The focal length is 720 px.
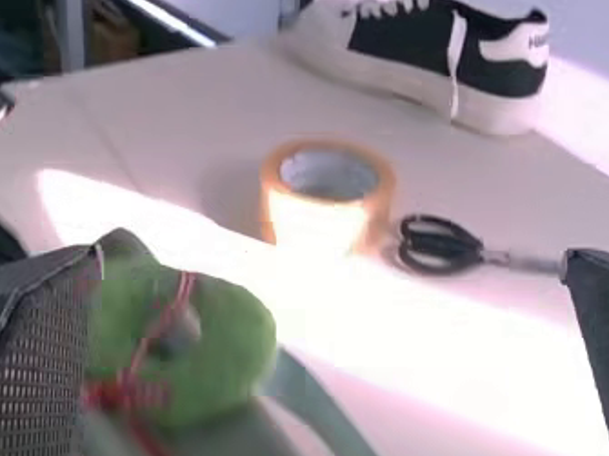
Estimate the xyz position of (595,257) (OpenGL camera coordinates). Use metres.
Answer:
(0.040, -0.004, -0.101)

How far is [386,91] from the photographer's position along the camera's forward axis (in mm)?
744

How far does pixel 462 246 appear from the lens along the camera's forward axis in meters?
0.544

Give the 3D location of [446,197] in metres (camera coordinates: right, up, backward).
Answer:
(0.118, 0.026, -0.606)

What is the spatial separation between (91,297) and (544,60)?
0.673 meters

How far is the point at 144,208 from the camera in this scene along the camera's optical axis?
0.572 metres

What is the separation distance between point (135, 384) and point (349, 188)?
0.369 meters

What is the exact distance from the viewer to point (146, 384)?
234 mm

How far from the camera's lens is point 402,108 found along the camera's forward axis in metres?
0.726

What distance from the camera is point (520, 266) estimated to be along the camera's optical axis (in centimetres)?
54.2

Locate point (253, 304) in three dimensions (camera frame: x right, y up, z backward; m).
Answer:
(-0.018, -0.027, -0.255)

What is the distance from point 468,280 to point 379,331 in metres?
0.087

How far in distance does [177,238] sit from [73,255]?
45.6 cm

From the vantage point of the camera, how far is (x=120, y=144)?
2.110 ft

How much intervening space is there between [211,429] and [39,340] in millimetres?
170

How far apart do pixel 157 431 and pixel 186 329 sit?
35 mm

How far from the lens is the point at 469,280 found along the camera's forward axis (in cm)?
52.8

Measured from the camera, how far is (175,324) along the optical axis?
0.250 meters
